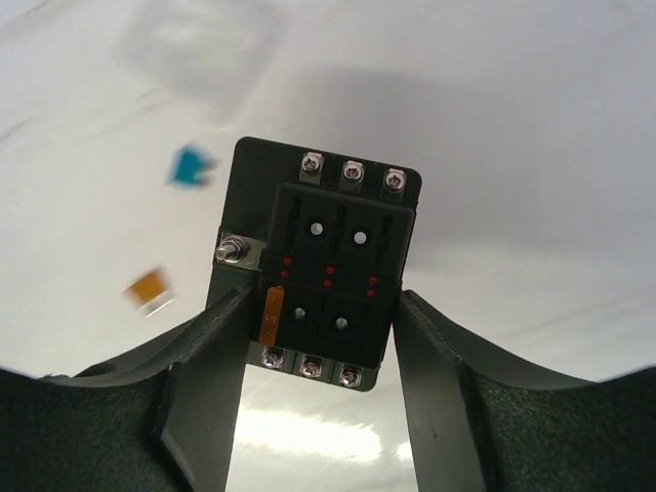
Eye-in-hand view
Q: How far back from the lens is the spot at (579, 155)? Round it.
A: 8 inches.
Q: From the camera's viewpoint, is the fuse box at (328, 246) closer in than the spot at (279, 33)? (Y/N)
A: Y.
Q: Which is at a greater distance from the camera, the spot at (105, 337) or the spot at (592, 222)?
A: The spot at (105, 337).
Q: distance camera the spot at (86, 341)
Round it.
A: 9 inches.
Q: Range to the spot at (333, 129)? Round it.
A: 8 inches.
Q: Say the depth of the spot at (460, 264). Round it.
A: 8 inches.
